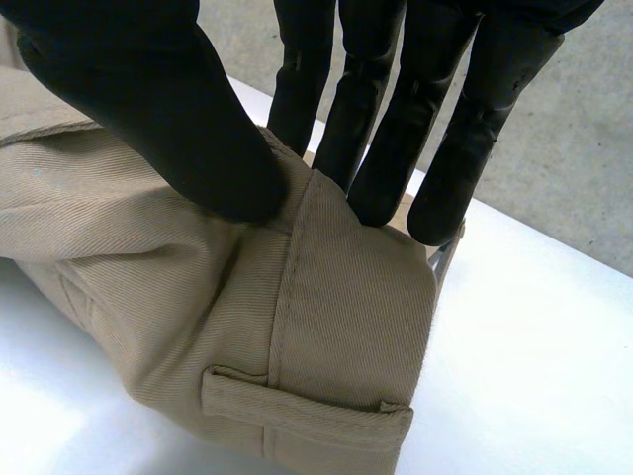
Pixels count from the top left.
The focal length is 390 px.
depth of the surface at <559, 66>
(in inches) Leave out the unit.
20.1

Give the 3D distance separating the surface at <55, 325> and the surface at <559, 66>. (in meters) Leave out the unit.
0.615

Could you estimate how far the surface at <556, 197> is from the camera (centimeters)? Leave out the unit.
55.3

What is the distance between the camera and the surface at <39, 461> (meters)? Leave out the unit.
0.121

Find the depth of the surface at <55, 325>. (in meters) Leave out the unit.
0.162

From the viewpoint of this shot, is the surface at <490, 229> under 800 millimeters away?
yes

